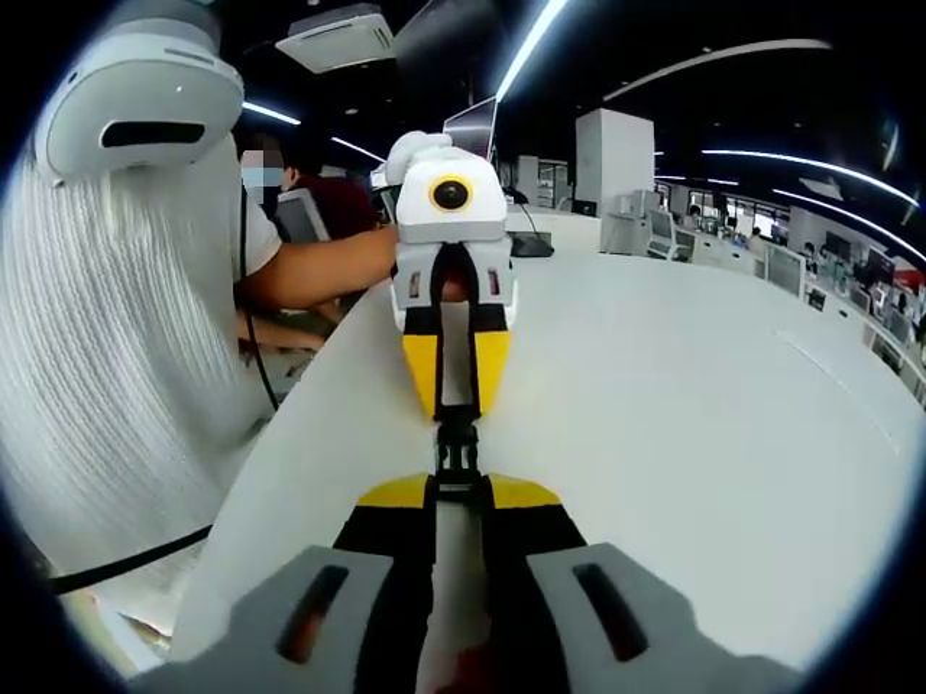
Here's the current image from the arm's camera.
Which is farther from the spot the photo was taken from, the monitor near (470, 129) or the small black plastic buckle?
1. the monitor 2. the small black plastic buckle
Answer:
1.
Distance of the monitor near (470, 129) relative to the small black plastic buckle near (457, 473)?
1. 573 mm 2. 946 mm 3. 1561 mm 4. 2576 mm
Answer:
2.
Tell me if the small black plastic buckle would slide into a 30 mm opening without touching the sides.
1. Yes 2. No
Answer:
1.
